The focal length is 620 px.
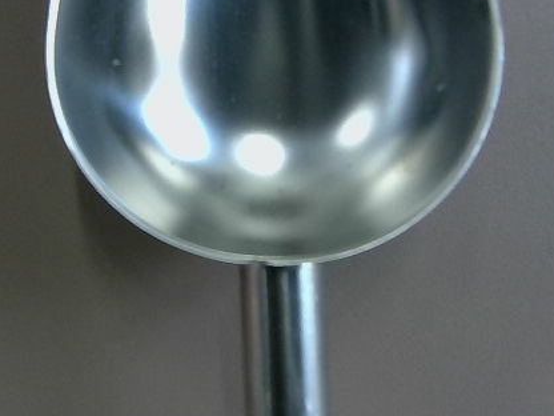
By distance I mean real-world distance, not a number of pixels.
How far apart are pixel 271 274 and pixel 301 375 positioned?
0.097 ft

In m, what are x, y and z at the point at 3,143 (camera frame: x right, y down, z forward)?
(-0.078, -0.018, 0.171)

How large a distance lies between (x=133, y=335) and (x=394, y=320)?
76mm

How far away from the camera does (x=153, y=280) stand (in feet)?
0.58

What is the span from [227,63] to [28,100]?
6.3cm

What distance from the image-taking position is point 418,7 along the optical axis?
0.15 meters

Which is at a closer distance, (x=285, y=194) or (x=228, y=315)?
(x=285, y=194)

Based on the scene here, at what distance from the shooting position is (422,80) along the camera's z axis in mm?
148

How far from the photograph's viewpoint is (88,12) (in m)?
0.14

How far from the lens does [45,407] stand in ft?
0.60

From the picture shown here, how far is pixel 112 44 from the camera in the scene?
0.14 meters

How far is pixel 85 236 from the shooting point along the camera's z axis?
0.17 meters

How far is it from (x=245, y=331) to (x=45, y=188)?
70mm

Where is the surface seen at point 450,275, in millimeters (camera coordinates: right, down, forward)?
(49, 19, 181)

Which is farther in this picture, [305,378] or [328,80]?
[305,378]

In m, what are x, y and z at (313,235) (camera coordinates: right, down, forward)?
(0.008, 0.006, 0.142)

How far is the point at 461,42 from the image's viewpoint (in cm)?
14.8

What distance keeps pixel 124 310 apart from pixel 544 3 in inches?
5.73

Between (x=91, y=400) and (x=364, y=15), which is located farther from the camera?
(x=91, y=400)

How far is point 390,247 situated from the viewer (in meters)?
0.18

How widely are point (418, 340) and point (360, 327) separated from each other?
0.02m
